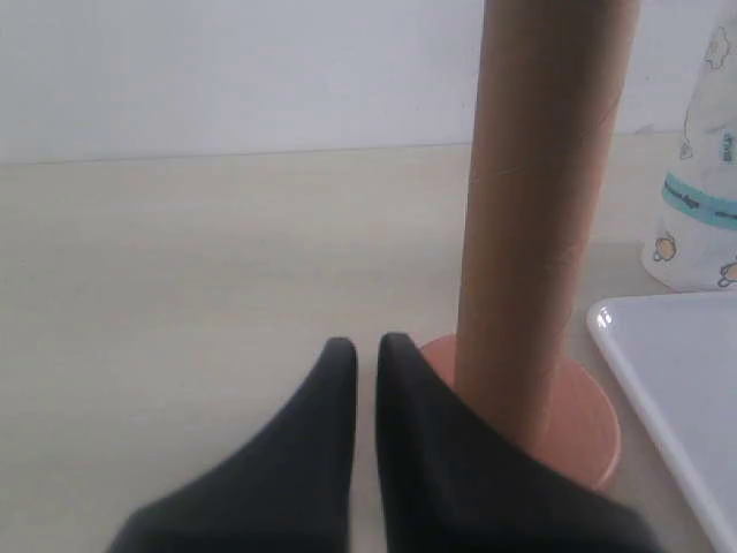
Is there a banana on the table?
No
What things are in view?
Brown tube, pink round base, white tray, patterned white container-like object
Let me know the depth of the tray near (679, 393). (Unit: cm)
34.8
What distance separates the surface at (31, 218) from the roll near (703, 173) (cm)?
59.4
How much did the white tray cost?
I can't tell the tray's price from the photo.
